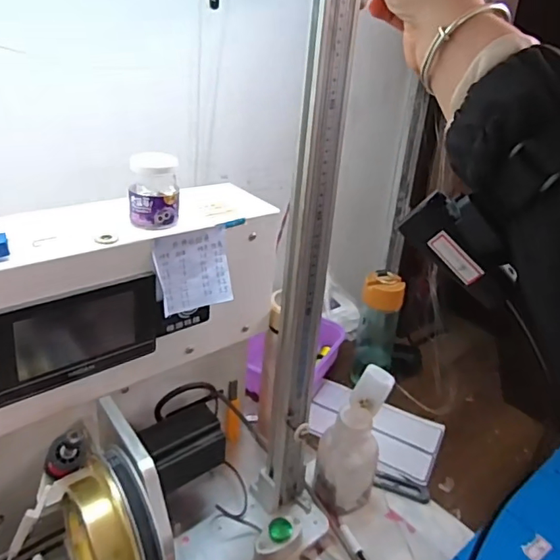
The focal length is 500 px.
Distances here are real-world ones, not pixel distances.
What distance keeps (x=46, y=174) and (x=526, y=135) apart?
0.62 m

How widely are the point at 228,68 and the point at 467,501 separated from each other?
0.68 m

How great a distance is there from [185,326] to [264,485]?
0.22 m

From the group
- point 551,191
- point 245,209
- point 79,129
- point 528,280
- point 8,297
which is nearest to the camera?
point 551,191

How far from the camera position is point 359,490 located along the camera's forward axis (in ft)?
2.01

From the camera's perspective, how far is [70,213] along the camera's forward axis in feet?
1.50

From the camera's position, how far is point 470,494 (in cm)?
66.2

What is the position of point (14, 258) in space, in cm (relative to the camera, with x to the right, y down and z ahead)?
(-20.3, -2.0, 38.8)

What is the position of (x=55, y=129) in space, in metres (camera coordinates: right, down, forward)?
(-0.303, -0.208, 0.654)

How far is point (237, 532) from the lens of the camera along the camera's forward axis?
578mm

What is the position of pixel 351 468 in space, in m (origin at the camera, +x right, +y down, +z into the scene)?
(0.080, 0.202, 0.593)

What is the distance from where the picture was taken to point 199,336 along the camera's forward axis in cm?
53.8

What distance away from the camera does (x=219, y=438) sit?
56.3cm

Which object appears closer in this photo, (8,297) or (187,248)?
(8,297)

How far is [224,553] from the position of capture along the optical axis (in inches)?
21.87

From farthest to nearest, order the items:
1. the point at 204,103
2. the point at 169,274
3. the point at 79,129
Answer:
the point at 204,103
the point at 79,129
the point at 169,274

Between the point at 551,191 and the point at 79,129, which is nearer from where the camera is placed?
the point at 551,191

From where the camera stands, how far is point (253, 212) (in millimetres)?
510

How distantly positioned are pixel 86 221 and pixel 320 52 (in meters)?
0.25

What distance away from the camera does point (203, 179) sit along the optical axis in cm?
79.4

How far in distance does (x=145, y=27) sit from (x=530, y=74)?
583 mm

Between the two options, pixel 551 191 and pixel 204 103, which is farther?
pixel 204 103

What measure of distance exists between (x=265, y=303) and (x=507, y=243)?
34.4cm
